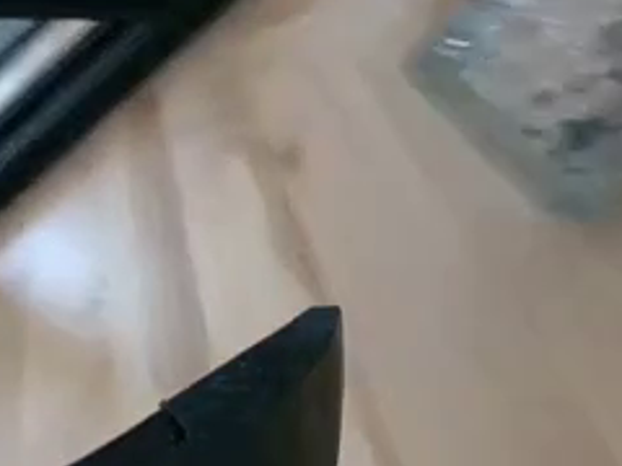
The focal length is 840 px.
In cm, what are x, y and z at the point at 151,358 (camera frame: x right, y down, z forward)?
(-5.6, 4.5, 31.4)

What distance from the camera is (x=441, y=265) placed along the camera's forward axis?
0.796 feet

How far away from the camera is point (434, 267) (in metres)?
0.244

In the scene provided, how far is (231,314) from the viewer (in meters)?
0.297

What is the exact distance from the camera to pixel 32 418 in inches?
13.62

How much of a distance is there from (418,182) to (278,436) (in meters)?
0.199

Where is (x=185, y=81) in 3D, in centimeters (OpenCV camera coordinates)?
(-6.2, -7.7, 43.1)

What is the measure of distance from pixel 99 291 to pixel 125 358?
0.170 ft

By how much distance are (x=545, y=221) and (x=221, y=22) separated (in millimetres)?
269

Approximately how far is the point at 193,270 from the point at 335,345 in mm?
233

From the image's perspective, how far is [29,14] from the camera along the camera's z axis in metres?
0.426

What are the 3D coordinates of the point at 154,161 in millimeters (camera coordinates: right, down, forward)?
(-71, -34, 402)

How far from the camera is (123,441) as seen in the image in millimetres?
72

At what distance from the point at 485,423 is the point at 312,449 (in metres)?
0.124

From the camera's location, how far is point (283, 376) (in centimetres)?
8.4

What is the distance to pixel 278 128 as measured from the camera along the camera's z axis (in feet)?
1.134

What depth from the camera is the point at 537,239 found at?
22.3 centimetres
